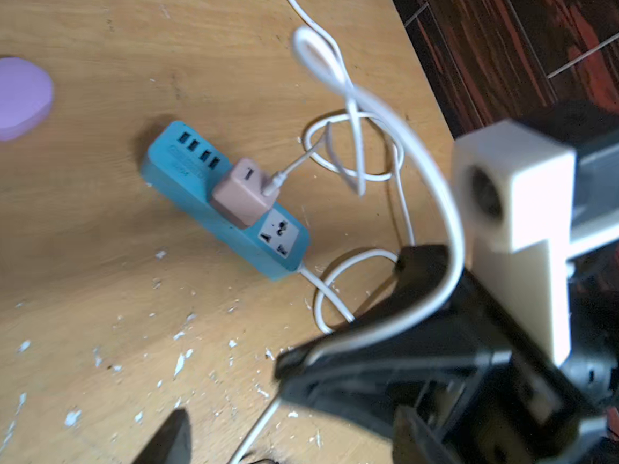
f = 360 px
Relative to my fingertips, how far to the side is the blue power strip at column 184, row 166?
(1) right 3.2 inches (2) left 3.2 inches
2

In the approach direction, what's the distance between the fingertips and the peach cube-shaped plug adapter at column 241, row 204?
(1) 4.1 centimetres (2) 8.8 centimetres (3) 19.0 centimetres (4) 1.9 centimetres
3

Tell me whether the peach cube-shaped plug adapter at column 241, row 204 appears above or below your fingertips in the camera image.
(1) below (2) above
2

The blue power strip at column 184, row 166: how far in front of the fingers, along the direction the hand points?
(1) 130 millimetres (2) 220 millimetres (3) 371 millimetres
2

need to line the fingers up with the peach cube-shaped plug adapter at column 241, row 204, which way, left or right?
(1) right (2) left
2

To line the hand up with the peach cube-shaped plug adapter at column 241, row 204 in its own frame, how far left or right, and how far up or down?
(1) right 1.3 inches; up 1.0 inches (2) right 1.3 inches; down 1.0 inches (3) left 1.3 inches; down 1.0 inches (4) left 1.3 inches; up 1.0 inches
3

